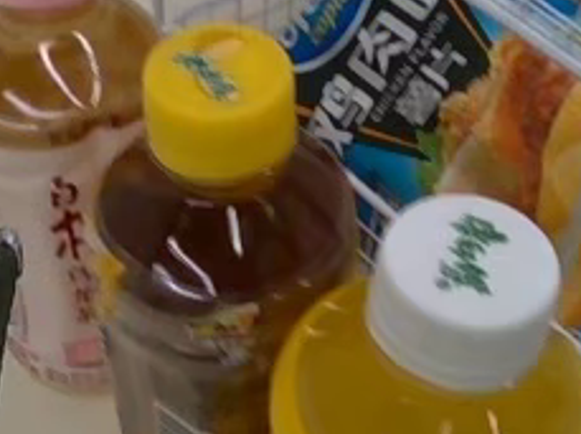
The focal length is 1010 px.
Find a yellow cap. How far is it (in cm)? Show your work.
Position in the image: (219, 85)
Endpoints: (219, 26), (219, 181)
Apparent span = 181 - 26 = 155 px
Real span ≈ 3.1 cm
Distance from the camera = focal length × real span / apparent span = 1010 × 3.1 / 155 = 20.2 cm
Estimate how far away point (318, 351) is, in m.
0.185
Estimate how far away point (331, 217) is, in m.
0.217
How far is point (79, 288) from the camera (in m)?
0.280
